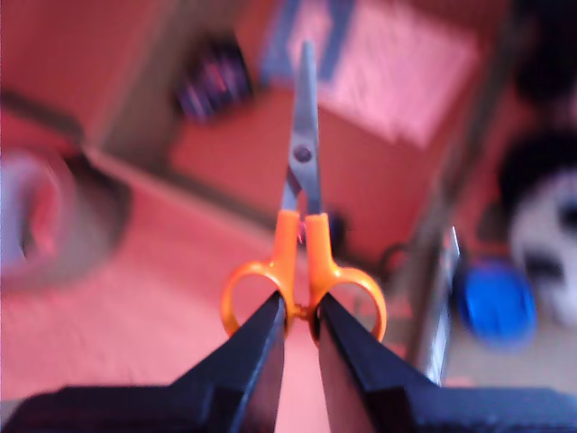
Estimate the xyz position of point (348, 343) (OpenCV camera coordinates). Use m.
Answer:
(0.013, 0.029, 0.095)

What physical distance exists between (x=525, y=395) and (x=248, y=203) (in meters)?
0.263

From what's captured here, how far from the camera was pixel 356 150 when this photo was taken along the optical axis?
0.301 meters

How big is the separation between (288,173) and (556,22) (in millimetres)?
259

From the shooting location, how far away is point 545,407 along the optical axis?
0.054 m

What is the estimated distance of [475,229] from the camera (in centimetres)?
26.7

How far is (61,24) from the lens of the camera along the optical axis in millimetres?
395

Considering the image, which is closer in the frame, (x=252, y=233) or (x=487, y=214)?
(x=252, y=233)

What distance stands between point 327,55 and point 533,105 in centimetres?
15.1

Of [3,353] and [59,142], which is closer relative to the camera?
[3,353]

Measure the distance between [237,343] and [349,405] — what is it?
0.028 m

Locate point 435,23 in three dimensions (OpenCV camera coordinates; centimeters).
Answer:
(10.6, -14.6, 31.1)

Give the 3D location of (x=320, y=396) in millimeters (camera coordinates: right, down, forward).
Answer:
(17, 116, 265)

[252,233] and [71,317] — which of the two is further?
[71,317]

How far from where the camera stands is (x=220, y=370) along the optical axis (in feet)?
0.275

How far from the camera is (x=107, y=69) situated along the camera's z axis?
36.9cm

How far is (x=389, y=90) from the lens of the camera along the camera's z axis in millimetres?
307

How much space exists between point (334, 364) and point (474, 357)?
191 mm

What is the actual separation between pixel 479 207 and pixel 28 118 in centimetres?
39.2

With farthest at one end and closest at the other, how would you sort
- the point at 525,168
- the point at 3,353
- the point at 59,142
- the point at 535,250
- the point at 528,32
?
the point at 59,142 > the point at 3,353 > the point at 528,32 > the point at 525,168 > the point at 535,250

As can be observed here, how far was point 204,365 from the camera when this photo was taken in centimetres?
8.6

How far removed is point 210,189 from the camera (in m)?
0.318

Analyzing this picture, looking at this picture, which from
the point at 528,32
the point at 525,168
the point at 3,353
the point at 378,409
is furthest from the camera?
the point at 3,353
